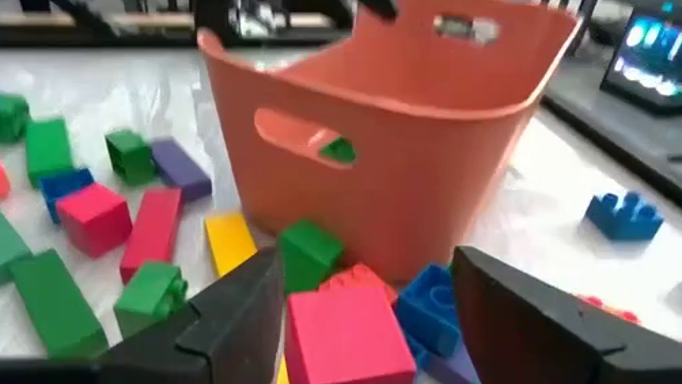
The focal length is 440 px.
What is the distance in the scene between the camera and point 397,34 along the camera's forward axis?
440mm

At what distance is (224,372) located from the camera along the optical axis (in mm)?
65

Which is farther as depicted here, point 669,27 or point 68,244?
point 669,27

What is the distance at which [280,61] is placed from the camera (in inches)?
22.72

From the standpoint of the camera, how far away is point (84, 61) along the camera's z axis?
1.726 ft

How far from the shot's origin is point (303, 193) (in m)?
0.244

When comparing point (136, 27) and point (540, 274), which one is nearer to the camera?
point (540, 274)

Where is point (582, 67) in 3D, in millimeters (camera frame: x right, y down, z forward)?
(1911, -993, 3620)

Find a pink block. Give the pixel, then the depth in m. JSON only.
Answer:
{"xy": [347, 343], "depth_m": 0.119}

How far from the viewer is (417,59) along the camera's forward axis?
0.444m

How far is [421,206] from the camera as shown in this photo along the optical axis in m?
0.214

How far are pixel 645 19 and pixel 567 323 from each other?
3683 millimetres

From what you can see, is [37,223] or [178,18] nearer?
[37,223]

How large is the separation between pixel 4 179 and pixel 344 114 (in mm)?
257

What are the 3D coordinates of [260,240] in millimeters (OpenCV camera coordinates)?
(-52, 31, 284)

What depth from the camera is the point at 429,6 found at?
1.381ft

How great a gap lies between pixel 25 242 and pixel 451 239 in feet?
0.849

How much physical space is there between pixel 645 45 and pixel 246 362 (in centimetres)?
368.9
